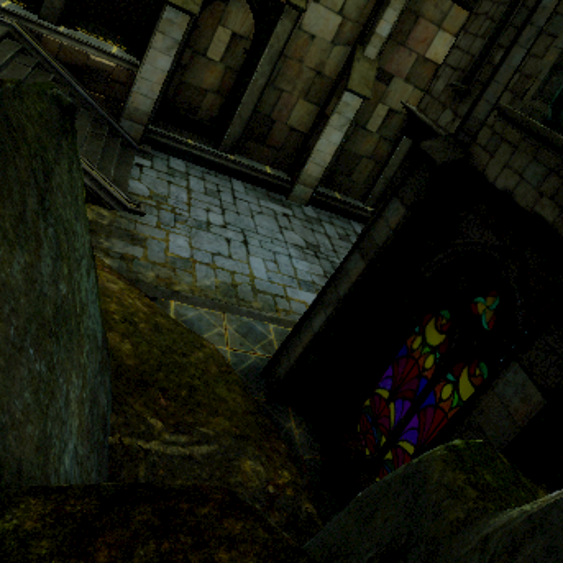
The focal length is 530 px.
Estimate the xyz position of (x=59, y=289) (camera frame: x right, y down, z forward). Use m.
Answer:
(-1.47, 0.02, 3.77)

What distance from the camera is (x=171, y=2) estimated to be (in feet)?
44.9

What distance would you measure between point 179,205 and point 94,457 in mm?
10021

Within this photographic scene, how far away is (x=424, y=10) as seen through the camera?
16068mm

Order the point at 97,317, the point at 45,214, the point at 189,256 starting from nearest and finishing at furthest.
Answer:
the point at 45,214 → the point at 97,317 → the point at 189,256

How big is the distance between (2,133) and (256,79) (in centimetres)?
1452

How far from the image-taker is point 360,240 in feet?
28.4

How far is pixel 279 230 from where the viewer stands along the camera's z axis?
16.1 m

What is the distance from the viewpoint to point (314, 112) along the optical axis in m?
17.6

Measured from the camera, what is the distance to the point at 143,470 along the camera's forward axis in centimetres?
703

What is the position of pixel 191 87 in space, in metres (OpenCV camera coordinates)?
(-2.89, -6.29, 16.46)

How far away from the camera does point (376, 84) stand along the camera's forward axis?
57.1ft

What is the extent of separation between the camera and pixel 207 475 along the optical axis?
743 cm

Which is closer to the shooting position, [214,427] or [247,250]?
[214,427]

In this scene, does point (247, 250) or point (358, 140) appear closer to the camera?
point (247, 250)

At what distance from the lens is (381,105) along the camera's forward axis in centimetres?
1790

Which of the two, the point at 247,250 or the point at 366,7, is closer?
the point at 247,250

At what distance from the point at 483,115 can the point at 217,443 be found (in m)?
6.03

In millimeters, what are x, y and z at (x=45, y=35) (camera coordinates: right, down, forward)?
(-6431, -6776, 14082)

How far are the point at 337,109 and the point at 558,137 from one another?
11.8 metres

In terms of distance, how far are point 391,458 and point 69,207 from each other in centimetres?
772

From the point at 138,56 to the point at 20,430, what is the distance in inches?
582

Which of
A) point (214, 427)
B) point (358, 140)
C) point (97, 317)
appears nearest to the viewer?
point (97, 317)
